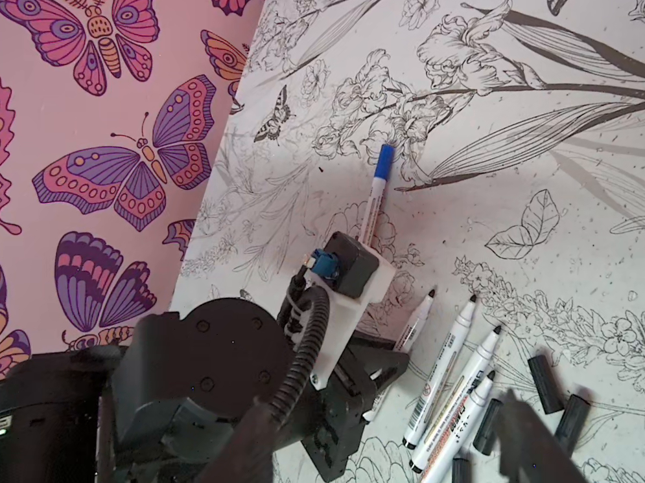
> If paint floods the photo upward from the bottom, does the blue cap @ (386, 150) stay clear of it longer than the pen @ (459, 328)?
yes
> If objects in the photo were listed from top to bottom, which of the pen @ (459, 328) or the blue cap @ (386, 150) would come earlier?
the blue cap
